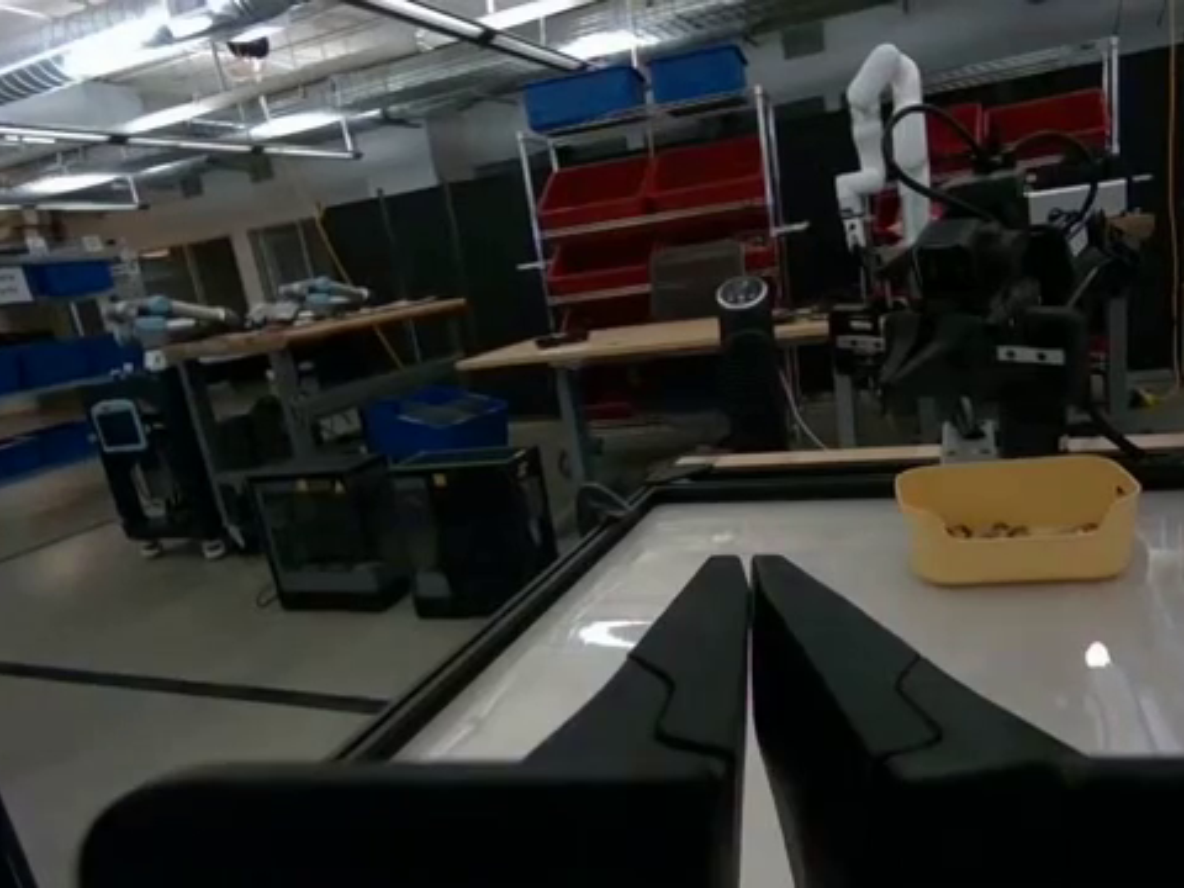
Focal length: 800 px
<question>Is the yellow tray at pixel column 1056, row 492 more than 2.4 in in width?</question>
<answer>yep</answer>
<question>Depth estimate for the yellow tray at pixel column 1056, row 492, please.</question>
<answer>0.589 m</answer>
